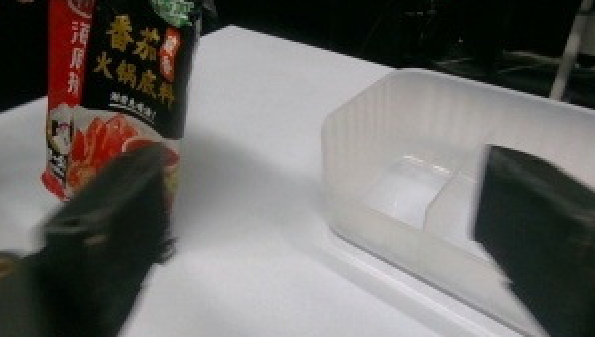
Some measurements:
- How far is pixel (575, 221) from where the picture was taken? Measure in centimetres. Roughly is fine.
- Roughly 7 cm.
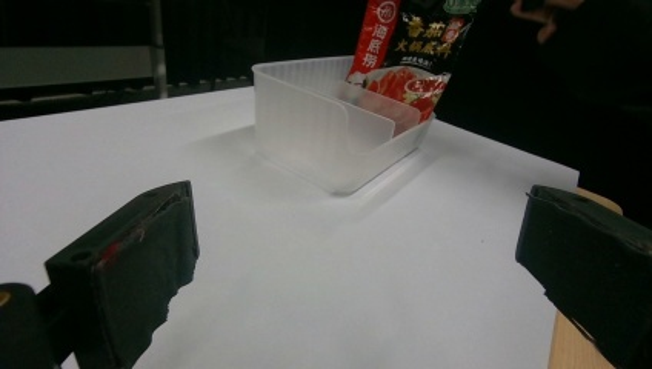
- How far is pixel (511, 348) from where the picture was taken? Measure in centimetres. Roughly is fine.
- Roughly 21 cm.
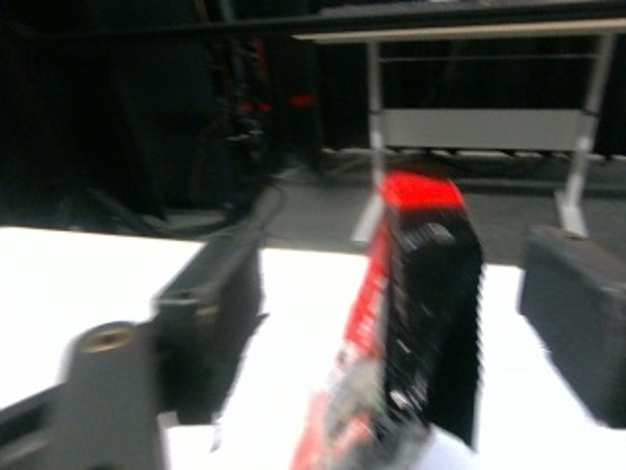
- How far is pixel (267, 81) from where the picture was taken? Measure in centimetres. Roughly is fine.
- Roughly 221 cm.
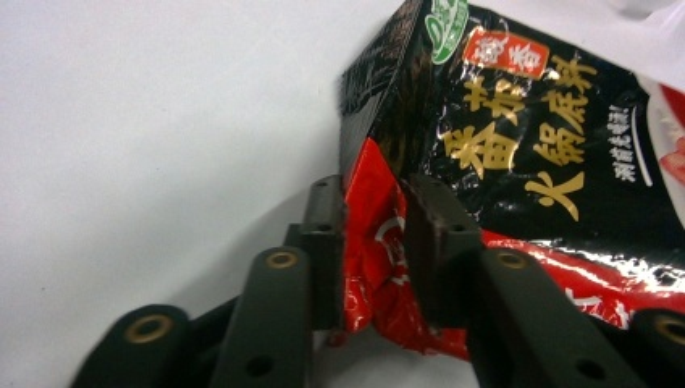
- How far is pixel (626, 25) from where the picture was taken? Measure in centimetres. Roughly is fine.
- Roughly 21 cm.
